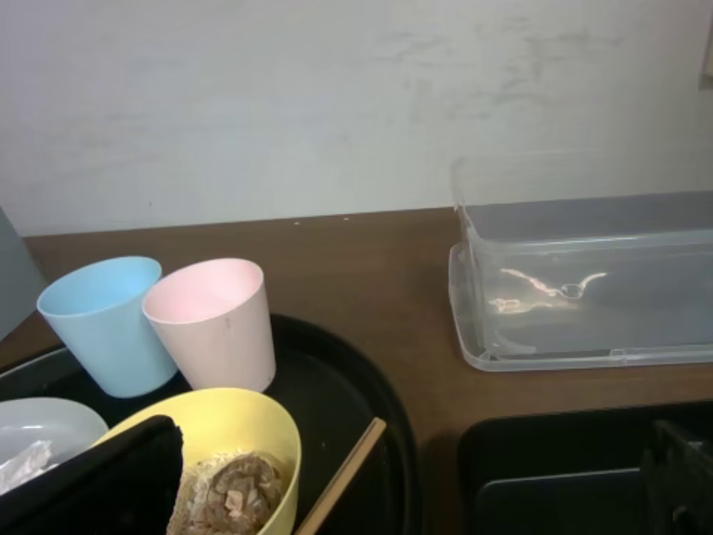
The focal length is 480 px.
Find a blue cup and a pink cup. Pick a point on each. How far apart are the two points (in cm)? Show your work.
Blue cup: at (104, 339), depth ≈ 31.6 cm
Pink cup: at (223, 347), depth ≈ 30.0 cm
Difference in the image plane ≈ 8.5 cm
Depth difference = 31.6 − 30.0 = 1.6 cm
Straight-line distance = √(difference in the image plane² + depth difference²) = √(8.5² + 1.6²) = 8.6 cm
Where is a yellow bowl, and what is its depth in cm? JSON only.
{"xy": [229, 418], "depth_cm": 28.4}
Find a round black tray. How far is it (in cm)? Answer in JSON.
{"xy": [329, 387], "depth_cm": 33.8}
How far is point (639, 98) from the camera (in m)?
0.568
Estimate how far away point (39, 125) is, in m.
0.582
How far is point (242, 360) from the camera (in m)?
0.313
